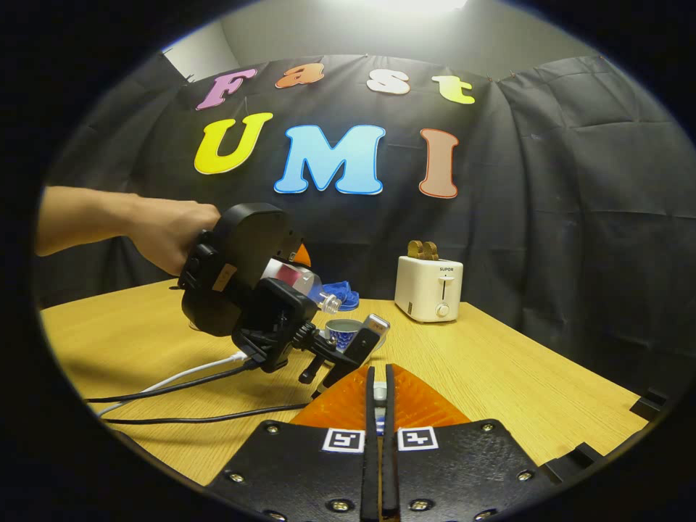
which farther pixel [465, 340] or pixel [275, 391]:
pixel [465, 340]
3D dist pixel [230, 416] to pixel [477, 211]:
89 cm
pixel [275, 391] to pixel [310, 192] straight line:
65 cm
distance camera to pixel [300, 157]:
71 cm
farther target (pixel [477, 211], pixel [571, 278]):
pixel [477, 211]
